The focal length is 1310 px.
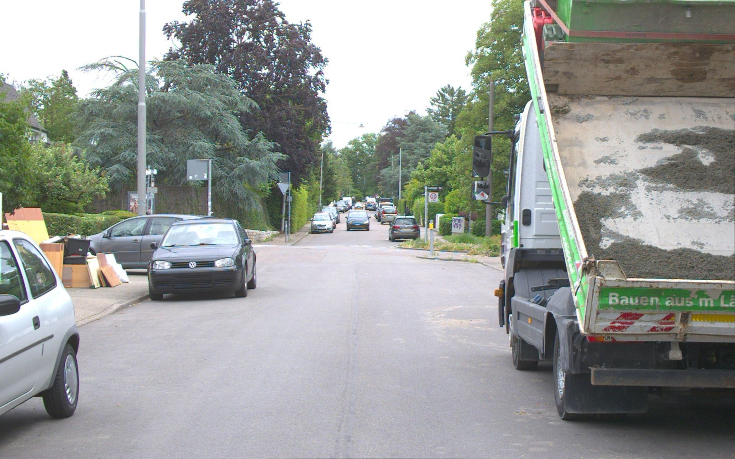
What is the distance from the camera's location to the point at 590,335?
7986mm

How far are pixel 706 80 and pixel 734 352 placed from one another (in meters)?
2.95

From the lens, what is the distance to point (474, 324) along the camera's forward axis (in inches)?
696

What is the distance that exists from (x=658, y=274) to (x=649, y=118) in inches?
90.7

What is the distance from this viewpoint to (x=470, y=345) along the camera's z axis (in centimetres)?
1491

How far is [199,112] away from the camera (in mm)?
71868

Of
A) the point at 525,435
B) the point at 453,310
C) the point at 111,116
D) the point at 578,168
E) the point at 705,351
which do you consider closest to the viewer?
the point at 705,351

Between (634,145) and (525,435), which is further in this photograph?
(634,145)

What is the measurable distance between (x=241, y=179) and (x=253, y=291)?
50605mm

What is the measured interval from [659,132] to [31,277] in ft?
15.9

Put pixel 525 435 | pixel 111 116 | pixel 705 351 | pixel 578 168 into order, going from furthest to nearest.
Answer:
pixel 111 116 → pixel 578 168 → pixel 525 435 → pixel 705 351

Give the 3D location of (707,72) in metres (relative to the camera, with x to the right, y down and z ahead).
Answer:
(2.72, -1.21, 10.40)

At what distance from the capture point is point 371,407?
33.5 feet

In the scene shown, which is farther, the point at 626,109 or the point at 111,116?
the point at 111,116

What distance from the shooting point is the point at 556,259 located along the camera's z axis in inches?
484

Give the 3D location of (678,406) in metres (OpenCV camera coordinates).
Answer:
(2.15, 1.24, 9.00)

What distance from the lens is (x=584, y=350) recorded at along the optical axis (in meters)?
8.86

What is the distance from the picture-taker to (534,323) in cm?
1137

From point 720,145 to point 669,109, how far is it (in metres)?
0.65

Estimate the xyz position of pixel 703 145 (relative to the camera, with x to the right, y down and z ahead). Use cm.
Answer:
(256, -60, 992)

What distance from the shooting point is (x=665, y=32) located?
33.8ft

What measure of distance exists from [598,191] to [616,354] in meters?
1.53
